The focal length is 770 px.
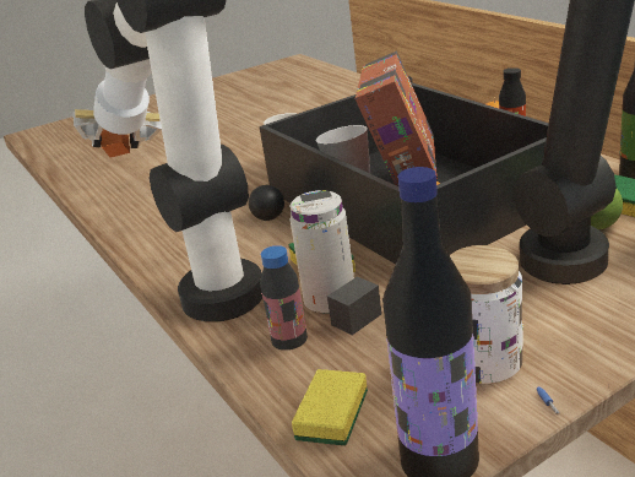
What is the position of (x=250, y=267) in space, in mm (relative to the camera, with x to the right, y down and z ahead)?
(-89, 39, 1045)

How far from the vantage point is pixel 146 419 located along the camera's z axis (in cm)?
219.1

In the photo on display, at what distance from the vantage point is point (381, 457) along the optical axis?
75.8cm

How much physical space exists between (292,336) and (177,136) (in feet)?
0.88

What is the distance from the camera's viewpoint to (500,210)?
1071 mm

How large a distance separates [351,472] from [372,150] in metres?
0.77

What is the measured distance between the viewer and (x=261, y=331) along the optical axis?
0.97 metres

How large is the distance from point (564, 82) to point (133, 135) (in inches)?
25.51

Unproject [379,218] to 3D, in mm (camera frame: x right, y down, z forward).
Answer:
(86, -27, 1061)

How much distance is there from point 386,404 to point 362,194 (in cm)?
34.6

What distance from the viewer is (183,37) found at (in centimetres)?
82.6

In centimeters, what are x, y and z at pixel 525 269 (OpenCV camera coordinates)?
(27.3, 4.0, 100.1)

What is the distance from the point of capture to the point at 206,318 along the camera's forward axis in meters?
1.00

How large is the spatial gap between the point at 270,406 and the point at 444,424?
237mm

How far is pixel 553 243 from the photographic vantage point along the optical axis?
97.1 centimetres

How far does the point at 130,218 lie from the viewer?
4.305 feet

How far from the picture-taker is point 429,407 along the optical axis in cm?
66.8
